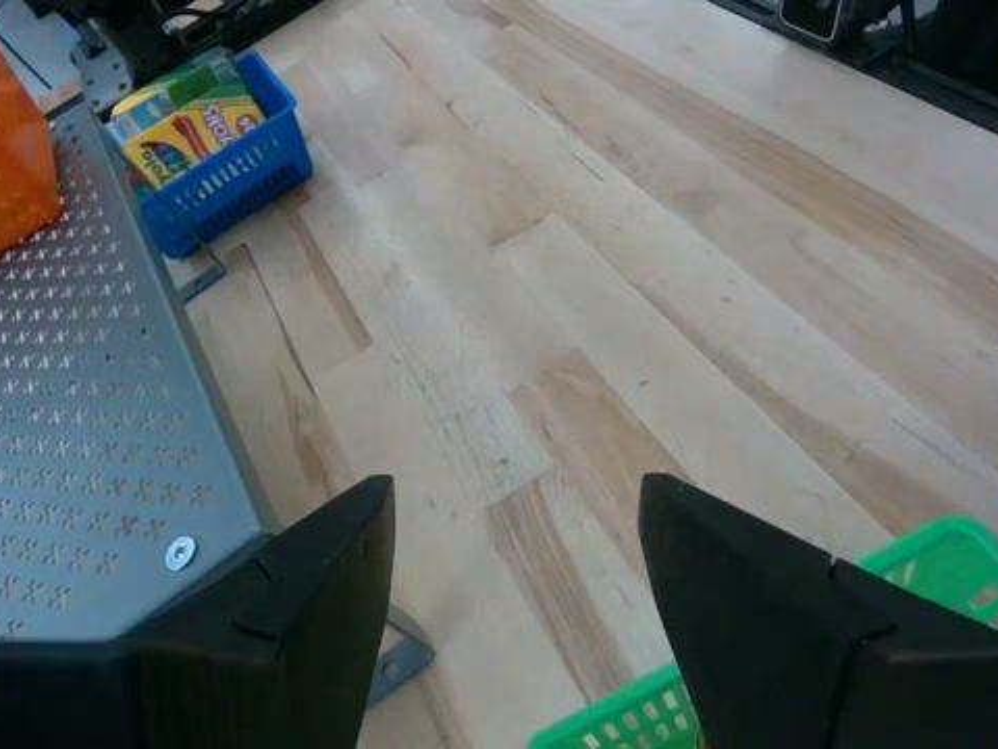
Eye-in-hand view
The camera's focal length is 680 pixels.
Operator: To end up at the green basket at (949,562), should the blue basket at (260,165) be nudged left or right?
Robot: Right.
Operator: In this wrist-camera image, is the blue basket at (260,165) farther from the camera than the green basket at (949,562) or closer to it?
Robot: Farther.
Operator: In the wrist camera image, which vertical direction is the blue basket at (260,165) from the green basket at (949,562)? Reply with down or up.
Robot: Up.
